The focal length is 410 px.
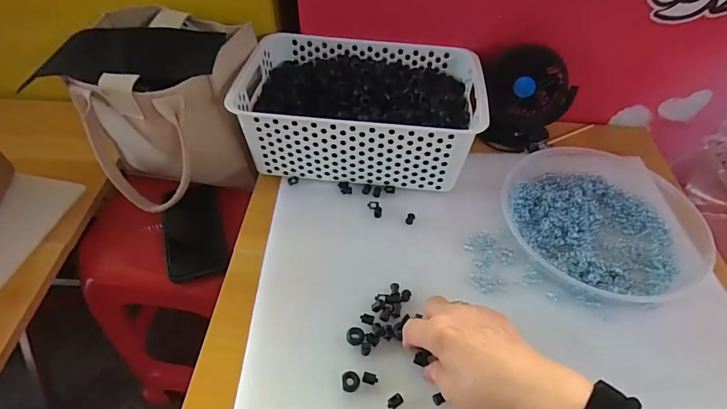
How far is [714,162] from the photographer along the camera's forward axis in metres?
0.71

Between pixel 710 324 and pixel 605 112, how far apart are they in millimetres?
372

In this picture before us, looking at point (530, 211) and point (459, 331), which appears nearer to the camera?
point (459, 331)

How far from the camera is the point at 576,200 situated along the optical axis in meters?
0.52

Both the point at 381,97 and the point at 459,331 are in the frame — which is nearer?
the point at 459,331

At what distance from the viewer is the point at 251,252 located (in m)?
0.47

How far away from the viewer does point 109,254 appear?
0.58 meters

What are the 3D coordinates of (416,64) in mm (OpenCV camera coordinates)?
(79, -210, 612)

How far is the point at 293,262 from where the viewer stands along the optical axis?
1.510 ft

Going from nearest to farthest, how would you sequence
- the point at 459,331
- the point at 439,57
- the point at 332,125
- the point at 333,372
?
the point at 459,331 < the point at 333,372 < the point at 332,125 < the point at 439,57

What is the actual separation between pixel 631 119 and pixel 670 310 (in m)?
0.35

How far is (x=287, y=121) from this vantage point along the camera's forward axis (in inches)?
18.71

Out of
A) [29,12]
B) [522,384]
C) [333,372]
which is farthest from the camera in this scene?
[29,12]

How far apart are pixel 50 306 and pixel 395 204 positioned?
78.3cm

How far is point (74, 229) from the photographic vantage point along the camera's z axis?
1.871ft

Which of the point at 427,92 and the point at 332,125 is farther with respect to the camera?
the point at 427,92

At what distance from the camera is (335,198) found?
1.728 feet

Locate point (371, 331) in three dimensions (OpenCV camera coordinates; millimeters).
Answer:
(9, 127, 409)

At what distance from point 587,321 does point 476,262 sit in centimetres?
12.8

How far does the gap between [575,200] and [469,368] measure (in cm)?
31.0

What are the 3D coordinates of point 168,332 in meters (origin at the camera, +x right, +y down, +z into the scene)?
(-0.420, 0.275, 0.877)

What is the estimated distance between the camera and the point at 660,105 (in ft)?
2.09

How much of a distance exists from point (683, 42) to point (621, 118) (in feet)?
0.44
